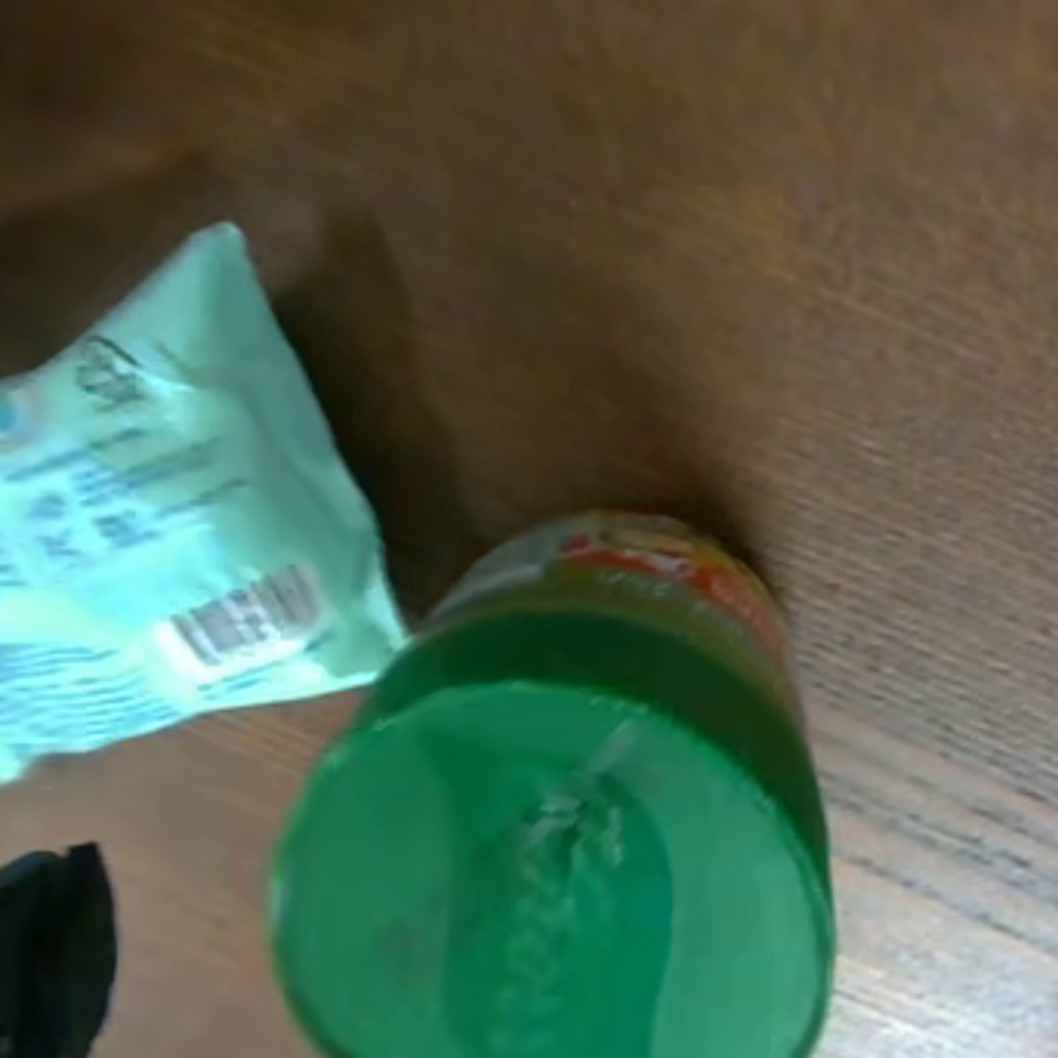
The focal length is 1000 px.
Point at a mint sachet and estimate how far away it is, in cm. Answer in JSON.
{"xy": [60, 587], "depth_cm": 16.8}
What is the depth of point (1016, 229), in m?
0.17
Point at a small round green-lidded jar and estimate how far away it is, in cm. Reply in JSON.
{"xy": [535, 809], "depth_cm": 11.1}
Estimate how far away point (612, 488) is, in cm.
18.6
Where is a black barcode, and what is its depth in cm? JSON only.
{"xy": [248, 627], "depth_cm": 17.5}
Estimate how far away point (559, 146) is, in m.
0.17
